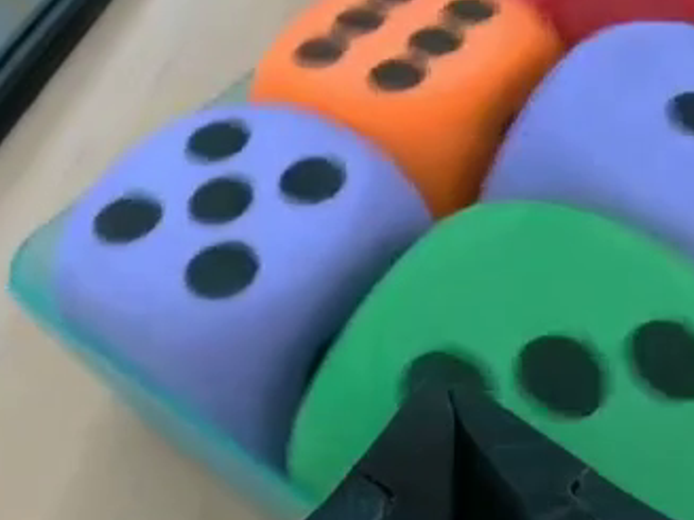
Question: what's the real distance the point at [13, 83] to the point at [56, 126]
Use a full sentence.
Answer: The point at [56, 126] lies at a distance from the point at [13, 83] of about 3.1 cm.

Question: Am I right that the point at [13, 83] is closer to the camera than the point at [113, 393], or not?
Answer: No.

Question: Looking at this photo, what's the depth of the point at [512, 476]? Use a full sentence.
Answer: The distance from the camera to the point at [512, 476] comes out to 7.2 cm.

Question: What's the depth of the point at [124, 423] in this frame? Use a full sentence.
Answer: From the viewpoint of this photo, the point at [124, 423] is 22.8 cm away.

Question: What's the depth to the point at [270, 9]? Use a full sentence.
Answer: The scene depth at the point at [270, 9] is 39.4 cm.

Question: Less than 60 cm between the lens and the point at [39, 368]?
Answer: Yes.

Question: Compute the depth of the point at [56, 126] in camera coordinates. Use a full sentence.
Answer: Seen from the camera, the point at [56, 126] lies at a depth of 34.4 cm.

